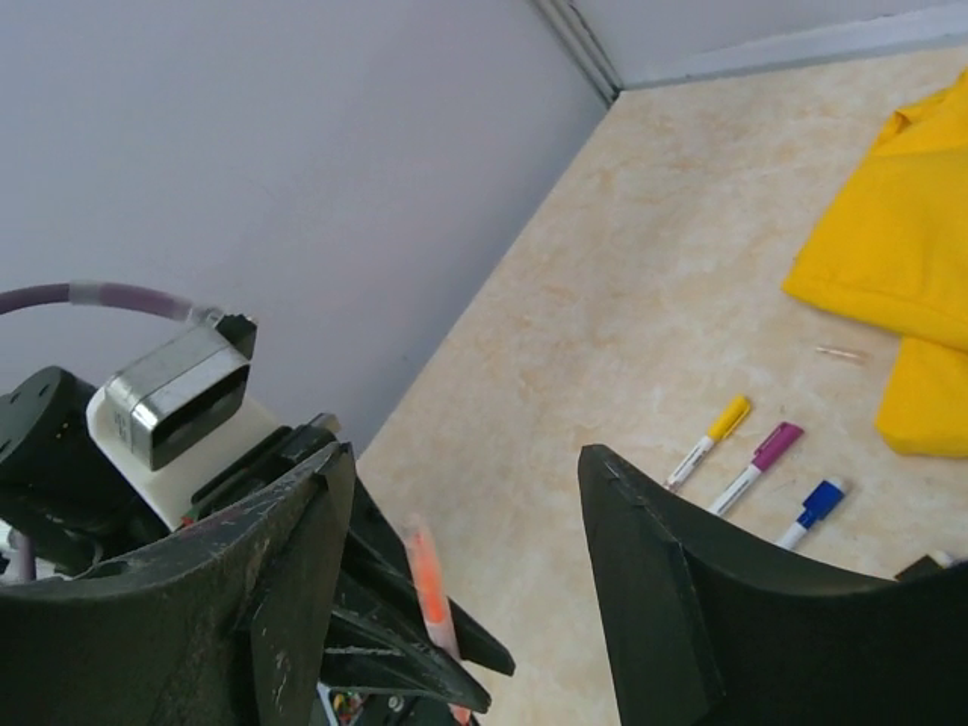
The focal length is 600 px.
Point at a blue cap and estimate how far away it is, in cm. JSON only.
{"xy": [825, 498], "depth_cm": 37.7}
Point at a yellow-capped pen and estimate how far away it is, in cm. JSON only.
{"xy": [737, 409], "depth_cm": 45.6}
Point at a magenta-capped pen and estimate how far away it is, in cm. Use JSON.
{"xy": [784, 434], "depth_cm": 42.0}
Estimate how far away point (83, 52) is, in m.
0.595
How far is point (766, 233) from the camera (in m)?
0.538
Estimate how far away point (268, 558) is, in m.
0.087
